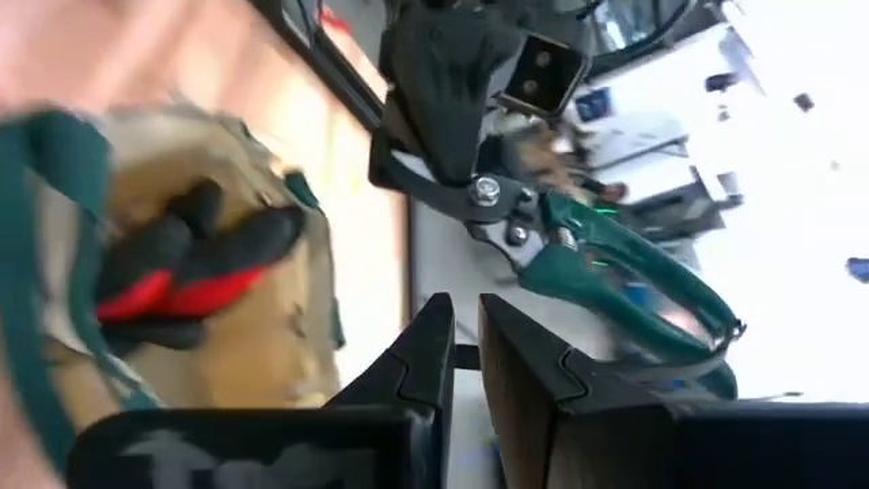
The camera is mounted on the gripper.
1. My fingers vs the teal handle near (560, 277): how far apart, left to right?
39 millimeters right
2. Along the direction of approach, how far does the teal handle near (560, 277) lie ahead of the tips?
around 61 millimeters
